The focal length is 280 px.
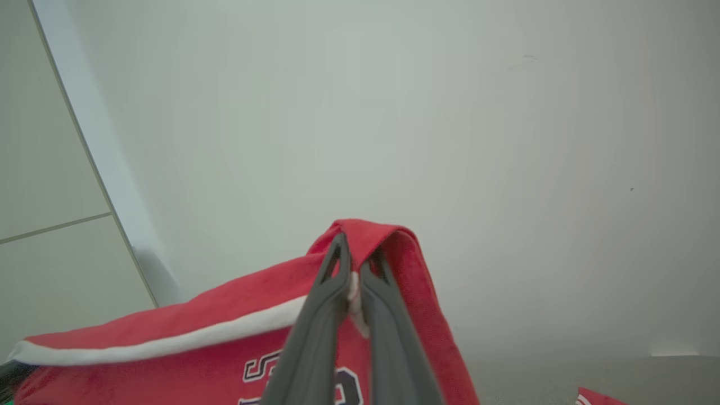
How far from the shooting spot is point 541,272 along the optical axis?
0.592 metres

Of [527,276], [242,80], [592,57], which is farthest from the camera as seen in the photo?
[242,80]

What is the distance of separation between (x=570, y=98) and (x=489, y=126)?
141 mm

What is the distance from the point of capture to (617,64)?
44.3 cm

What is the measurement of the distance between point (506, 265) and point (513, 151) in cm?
25.7

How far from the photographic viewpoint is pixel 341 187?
2.469 ft

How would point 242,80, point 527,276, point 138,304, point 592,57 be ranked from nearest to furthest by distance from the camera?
point 592,57 → point 527,276 → point 242,80 → point 138,304

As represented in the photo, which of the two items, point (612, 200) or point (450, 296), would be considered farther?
point (450, 296)

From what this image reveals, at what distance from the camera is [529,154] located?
21.44 inches

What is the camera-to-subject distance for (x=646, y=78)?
1.414 ft

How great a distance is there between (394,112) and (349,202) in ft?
0.865

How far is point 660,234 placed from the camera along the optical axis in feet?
1.564

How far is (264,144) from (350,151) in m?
0.280

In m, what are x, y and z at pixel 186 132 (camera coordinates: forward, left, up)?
(0.882, 0.552, 0.222)

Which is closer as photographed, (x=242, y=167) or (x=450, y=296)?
(x=450, y=296)

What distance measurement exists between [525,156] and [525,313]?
1.198 ft

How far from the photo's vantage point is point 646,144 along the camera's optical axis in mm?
456

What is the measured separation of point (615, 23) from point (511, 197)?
0.338 metres

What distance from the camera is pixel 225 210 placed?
2.911 feet

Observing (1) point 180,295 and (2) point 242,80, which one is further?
(1) point 180,295

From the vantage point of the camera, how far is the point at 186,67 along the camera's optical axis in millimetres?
835

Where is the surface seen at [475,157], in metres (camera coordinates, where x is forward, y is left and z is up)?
(0.591, -0.250, 0.095)

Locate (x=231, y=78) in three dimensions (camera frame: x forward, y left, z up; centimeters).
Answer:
(79.1, 36.5, 35.5)
